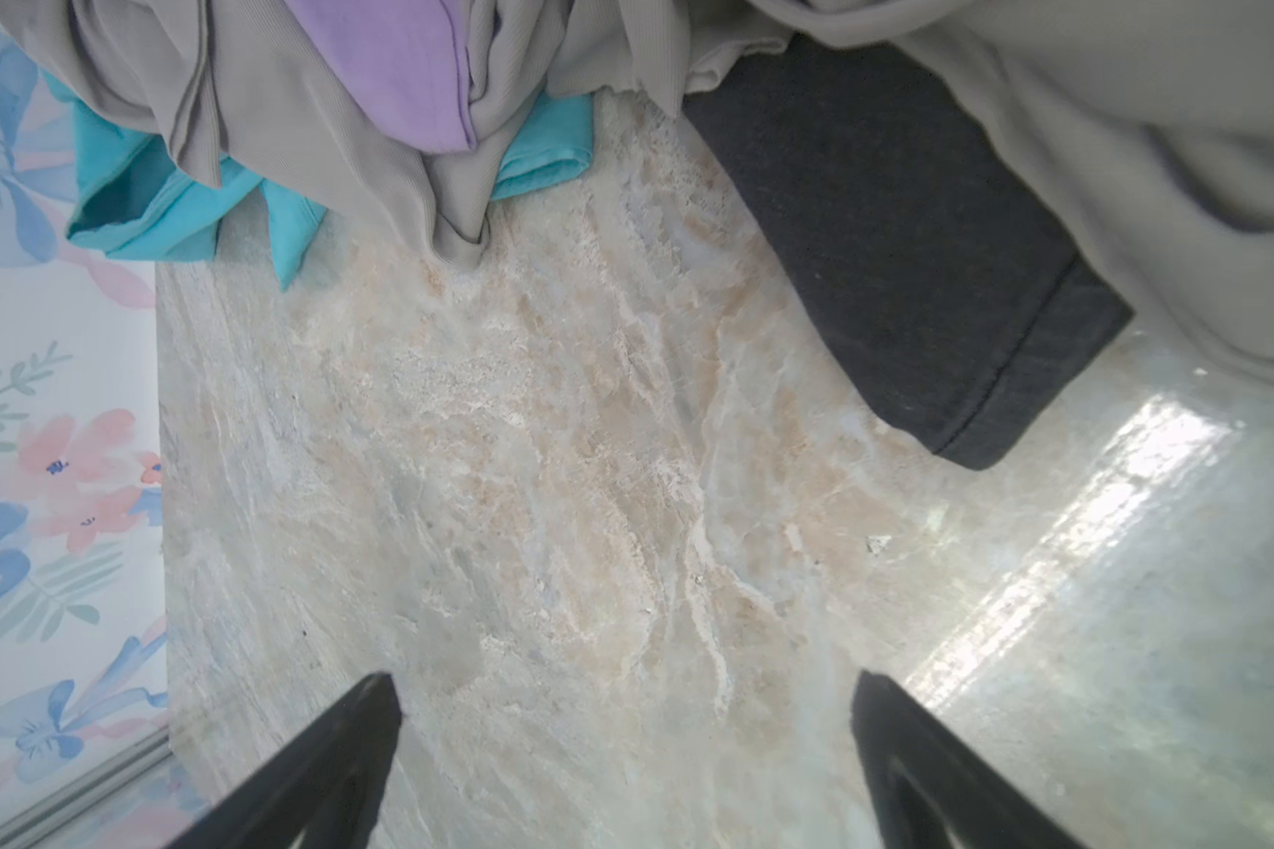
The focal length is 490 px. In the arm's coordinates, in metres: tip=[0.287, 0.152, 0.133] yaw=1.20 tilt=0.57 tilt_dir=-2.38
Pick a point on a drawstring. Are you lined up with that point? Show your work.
Drawstring: pixel (873, 24)
Where the gripper would land: (769, 493)
Error right in the picture ≈ 0.029 m
Error up in the picture ≈ 0.120 m
Picture right, in the arm's axes = (cos(yaw), sin(yaw)) = (cos(1.20), sin(1.20)) = (0.362, 0.932)
Picture up, in the arm's axes = (-sin(yaw), cos(yaw)) = (-0.932, 0.362)
Move = error right · picture right + error up · picture up = 0.029 · (0.362, 0.932) + 0.120 · (-0.932, 0.362) = (-0.101, 0.070) m
Target = tip + move = (0.287, 0.152) + (-0.101, 0.070) = (0.186, 0.222) m
Length of the move = √((-0.101)² + 0.070²) = 0.123 m
Lined up (within 0.02 m)? 0.123 ≥ 0.02, so no
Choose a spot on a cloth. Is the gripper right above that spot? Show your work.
Cloth: pixel (954, 299)
Where the gripper would land: (769, 493)
Error right in the picture ≈ 0.051 m
Error up in the picture ≈ 0.070 m
Picture right, in the arm's axes = (cos(yaw), sin(yaw)) = (cos(1.20), sin(1.20)) = (0.362, 0.932)
Picture up, in the arm's axes = (-sin(yaw), cos(yaw)) = (-0.932, 0.362)
Move = error right · picture right + error up · picture up = 0.051 · (0.362, 0.932) + 0.070 · (-0.932, 0.362) = (-0.047, 0.073) m
Target = tip + move = (0.287, 0.152) + (-0.047, 0.073) = (0.240, 0.225) m
Length of the move = √((-0.047)² + 0.073²) = 0.087 m
Lined up (within 0.02 m)? 0.087 ≥ 0.02, so no
